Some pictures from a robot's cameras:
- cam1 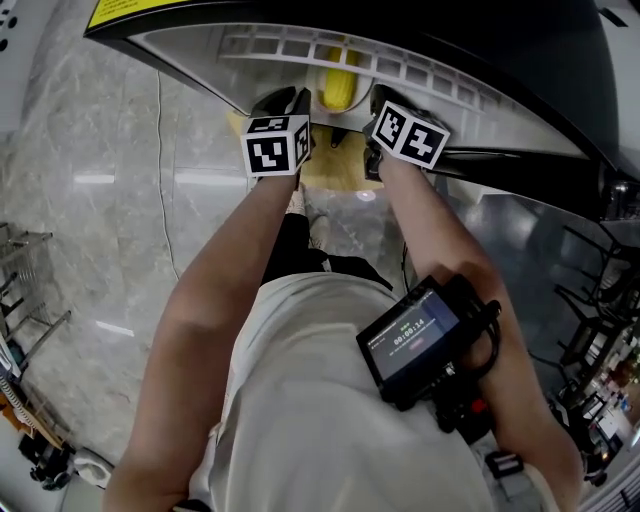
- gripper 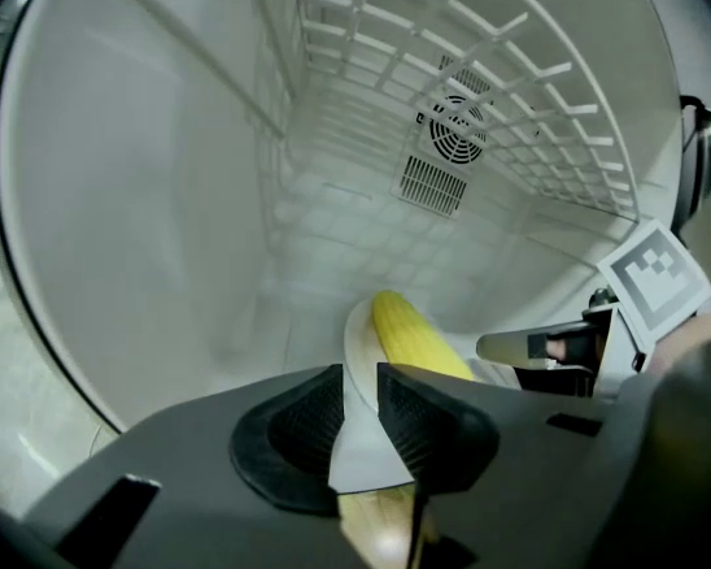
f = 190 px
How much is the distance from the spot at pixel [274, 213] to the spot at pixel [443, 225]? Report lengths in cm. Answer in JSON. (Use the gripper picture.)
{"value_cm": 20.7}
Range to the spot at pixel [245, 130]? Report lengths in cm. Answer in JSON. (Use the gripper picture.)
{"value_cm": 9.7}
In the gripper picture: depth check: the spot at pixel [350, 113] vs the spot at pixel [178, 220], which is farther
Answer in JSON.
{"value": "spot at pixel [350, 113]"}
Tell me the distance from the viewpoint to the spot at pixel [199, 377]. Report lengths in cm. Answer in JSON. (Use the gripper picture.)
{"value_cm": 10.1}
